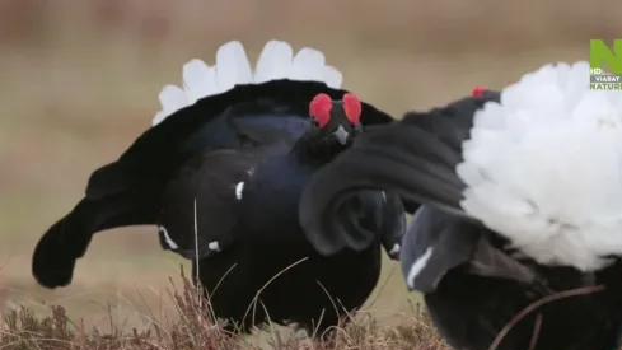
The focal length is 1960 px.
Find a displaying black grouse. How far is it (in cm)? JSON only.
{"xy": [242, 189], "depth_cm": 163.1}
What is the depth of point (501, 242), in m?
1.268
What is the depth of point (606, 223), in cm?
122.9
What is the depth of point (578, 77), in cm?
127.2
